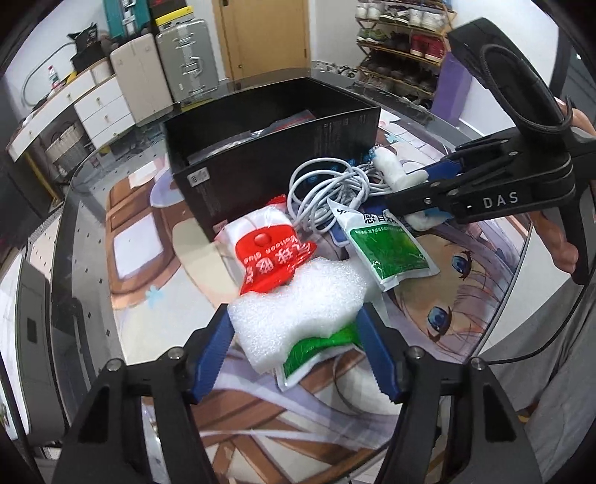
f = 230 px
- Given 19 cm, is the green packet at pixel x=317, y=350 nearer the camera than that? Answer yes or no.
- yes
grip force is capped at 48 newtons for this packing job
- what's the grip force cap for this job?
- 48 newtons
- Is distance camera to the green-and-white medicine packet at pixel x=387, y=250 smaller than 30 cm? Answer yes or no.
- yes
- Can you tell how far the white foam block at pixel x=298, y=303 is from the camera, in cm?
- I'd estimate 10.9 cm.
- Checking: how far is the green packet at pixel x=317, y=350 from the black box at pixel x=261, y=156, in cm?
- ~12.8 cm
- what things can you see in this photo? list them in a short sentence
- there's an open black box, a coiled white cable, a red and white packet, green and white packets, a white foam piece, suitcases and a shoe rack.
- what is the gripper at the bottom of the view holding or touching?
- it has a piece of white foam between its blue-tipped jaws.
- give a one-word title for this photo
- gripping
